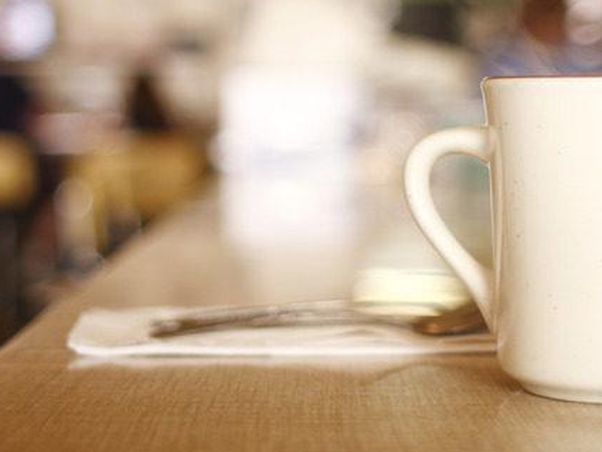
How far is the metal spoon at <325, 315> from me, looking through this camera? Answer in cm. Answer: Roughly 60.5 cm from the viewpoint.
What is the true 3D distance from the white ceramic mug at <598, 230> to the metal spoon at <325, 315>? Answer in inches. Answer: I get 5.3 in.
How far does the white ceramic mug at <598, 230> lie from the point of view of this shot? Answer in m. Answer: Roughly 0.517 m from the viewpoint.
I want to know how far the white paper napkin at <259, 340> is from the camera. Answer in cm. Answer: Maybe 58.3 cm.
